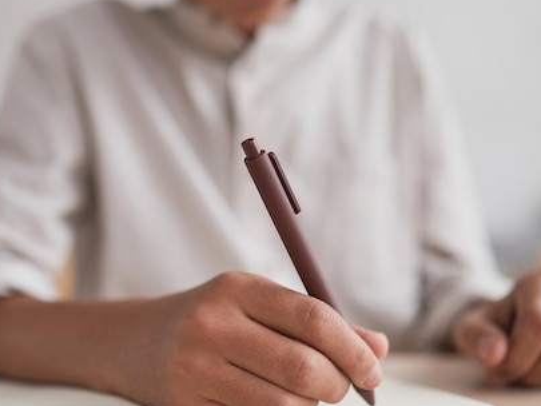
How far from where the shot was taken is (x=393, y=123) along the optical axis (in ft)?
3.15

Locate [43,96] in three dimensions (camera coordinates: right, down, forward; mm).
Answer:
(-225, -105, 856)

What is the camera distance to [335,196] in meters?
0.91

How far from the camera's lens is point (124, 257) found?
0.87m

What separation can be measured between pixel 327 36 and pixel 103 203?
31 cm

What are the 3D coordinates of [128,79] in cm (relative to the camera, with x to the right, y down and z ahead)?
(-15, -13, 89)

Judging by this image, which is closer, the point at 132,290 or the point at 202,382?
the point at 202,382

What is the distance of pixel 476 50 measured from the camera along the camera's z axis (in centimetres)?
393

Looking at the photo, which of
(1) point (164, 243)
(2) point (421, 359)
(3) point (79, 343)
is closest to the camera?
(3) point (79, 343)

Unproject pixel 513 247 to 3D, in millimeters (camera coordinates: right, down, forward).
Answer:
(1055, 195, 3809)

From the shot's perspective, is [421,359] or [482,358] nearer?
[482,358]

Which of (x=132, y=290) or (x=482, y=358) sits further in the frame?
(x=132, y=290)

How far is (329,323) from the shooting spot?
432mm

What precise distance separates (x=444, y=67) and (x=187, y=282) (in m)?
3.27

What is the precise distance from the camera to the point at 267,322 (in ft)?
1.47

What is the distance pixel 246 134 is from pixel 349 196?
128mm

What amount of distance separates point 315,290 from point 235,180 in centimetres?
43

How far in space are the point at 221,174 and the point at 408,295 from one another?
232mm

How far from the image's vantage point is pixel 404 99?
96 cm

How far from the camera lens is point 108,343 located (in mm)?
522

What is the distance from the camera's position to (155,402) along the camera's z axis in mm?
474

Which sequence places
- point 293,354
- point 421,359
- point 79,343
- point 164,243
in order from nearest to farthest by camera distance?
point 293,354 → point 79,343 → point 421,359 → point 164,243

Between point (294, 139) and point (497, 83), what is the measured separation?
10.5 feet
